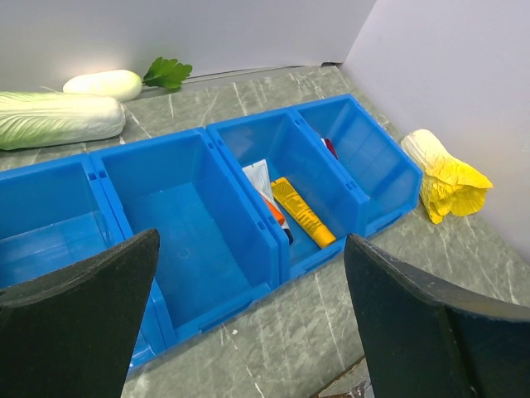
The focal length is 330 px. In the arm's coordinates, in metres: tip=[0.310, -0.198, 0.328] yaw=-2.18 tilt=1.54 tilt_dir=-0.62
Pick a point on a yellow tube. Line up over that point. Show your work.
Yellow tube: at (284, 192)
Spot straight below the gripper: (188, 366)
Error right in the picture ≈ 0.121 m
Error up in the picture ≈ 0.274 m
Picture right, in the arm's axes = (cos(yaw), sin(yaw)) = (cos(-2.18), sin(-2.18)) = (-0.572, -0.820)
Picture up, in the arm's axes = (-sin(yaw), cos(yaw)) = (0.820, -0.572)
Move = error right × picture right + error up × picture up = 0.121 × (-0.572, -0.820) + 0.274 × (0.820, -0.572) = (0.155, -0.256) m
Target = tip + move = (0.310, -0.198) + (0.155, -0.256) = (0.465, -0.454) m
Distance to move = √(0.155² + (-0.256)²) = 0.299 m
Lined up already (within 0.02 m)? 0.299 ≥ 0.02, so no
